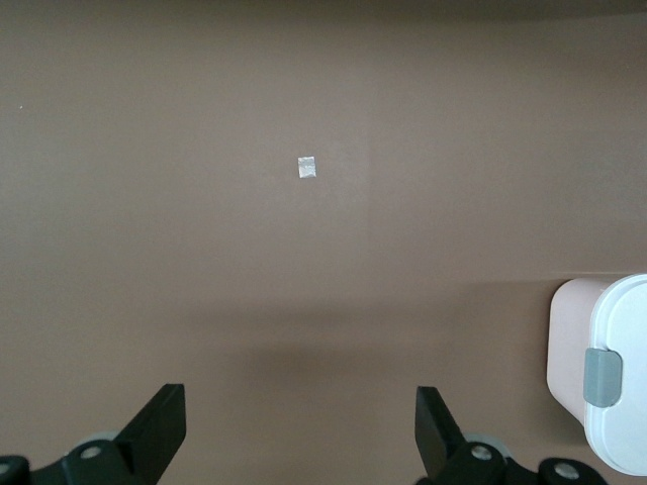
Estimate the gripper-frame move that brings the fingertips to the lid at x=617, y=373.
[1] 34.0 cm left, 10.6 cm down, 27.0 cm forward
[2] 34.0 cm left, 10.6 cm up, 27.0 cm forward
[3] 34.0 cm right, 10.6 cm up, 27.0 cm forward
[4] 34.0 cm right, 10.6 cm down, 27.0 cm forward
4
